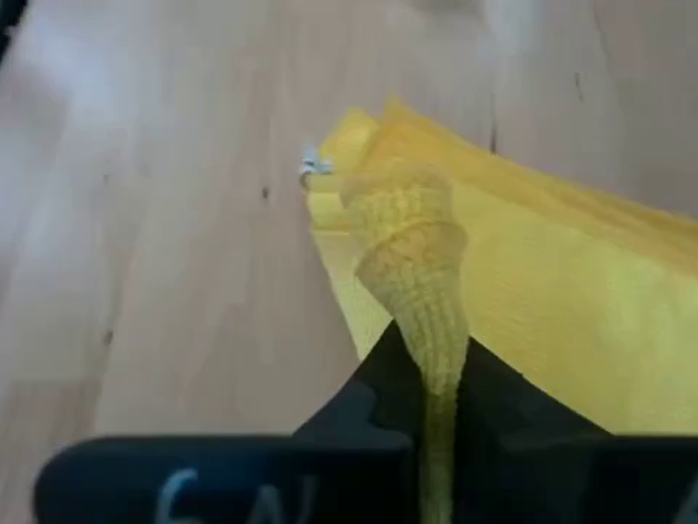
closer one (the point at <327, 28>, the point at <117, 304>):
The point at <117, 304>
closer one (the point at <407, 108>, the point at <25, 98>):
The point at <407, 108>
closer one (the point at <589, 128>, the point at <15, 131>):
The point at <589, 128>
